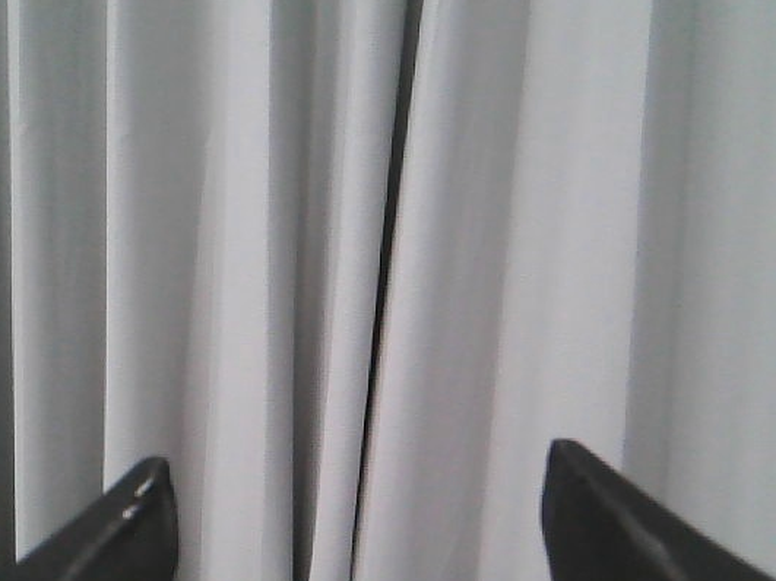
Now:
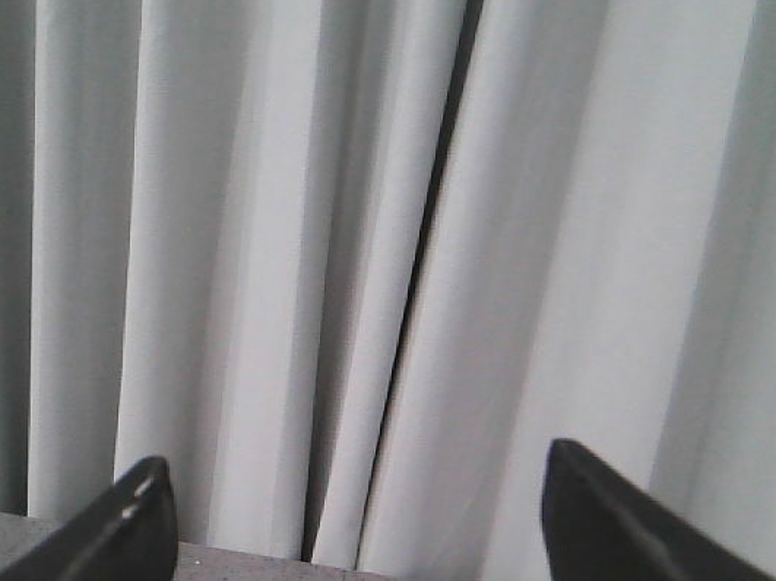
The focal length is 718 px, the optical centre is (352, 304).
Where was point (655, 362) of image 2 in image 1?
[607, 389]
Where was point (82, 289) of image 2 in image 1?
[61, 375]
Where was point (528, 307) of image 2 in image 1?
[485, 350]
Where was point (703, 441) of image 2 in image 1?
[664, 462]
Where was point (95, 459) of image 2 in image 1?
hidden
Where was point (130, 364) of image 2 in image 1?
[112, 441]
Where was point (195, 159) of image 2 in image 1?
[162, 242]
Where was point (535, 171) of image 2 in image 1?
[476, 225]
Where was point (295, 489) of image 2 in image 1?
[282, 550]
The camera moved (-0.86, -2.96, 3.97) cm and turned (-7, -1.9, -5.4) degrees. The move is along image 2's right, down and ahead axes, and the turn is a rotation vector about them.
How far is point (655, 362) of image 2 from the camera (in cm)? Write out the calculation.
Match in image 1: (607, 389)
Lens distortion: small
Corrected for the turn = (607, 389) rotated by (7, 1.9, 5.4) degrees = (627, 326)
Disparity in y = 326 - 362 = -36 px
Pixels from centre = 326 - 304 = 22 px
Depth = (focal length * move down - pixels from centre * move ahead) / disparity = (718 * (-2.96) - 22 * 3.97) / (-36) = (-2125.28 - 87.34) / (-36) = -2212.62 / (-36) = 61.5 cm
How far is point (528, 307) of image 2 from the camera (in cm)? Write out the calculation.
Match in image 1: (485, 350)
Lens distortion: small
Corrected for the turn = (485, 350) rotated by (7, 1.9, 5.4) degrees = (509, 276)
Disparity in y = 276 - 307 = -31 px
Pixels from centre = 276 - 304 = -28 px
Depth = (focal length * move down - pixels from centre * move ahead) / disparity = (718 * (-2.96) - (-28) * 3.97) / (-31) = (-2125.28 - (-111.16)) / (-31) = -2014.12 / (-31) = 65.0 cm
